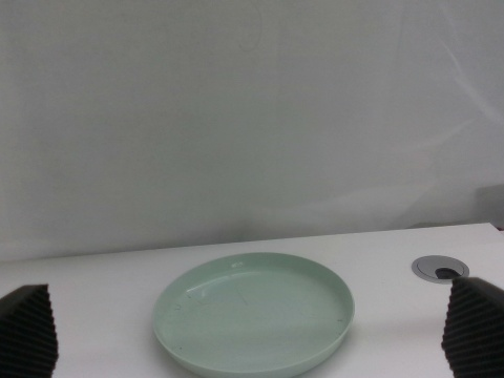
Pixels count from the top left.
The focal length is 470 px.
* **fingertips → the small grey round fitting @ column 438, row 269 (cm):** 44.7
* **forward reach from the gripper tips to the mint green bowl @ column 253, row 314 (cm):** 28.3
